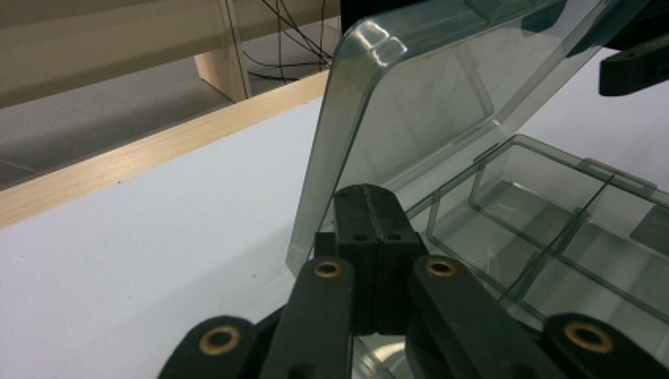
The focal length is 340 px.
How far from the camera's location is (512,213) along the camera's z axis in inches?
9.69

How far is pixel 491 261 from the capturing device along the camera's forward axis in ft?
0.71

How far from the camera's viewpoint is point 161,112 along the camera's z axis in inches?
67.39

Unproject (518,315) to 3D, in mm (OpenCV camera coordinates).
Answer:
(103, 70, 188)

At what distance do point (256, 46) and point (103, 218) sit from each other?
79.46 inches

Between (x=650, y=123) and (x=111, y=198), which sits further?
(x=650, y=123)

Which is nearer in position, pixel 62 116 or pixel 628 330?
pixel 628 330

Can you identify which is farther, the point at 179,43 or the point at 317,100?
the point at 179,43

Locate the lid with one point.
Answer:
(442, 103)

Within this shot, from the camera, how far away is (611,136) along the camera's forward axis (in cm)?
31.8

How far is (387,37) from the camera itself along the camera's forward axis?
78 mm

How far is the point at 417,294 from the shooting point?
0.07m

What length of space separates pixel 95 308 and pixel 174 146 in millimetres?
207

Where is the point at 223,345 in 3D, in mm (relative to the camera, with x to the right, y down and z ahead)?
(-18, 26, 57)

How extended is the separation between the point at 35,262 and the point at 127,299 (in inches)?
3.11

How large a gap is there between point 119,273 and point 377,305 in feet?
0.67

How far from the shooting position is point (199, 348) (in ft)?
0.18

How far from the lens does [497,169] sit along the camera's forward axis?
0.26 metres
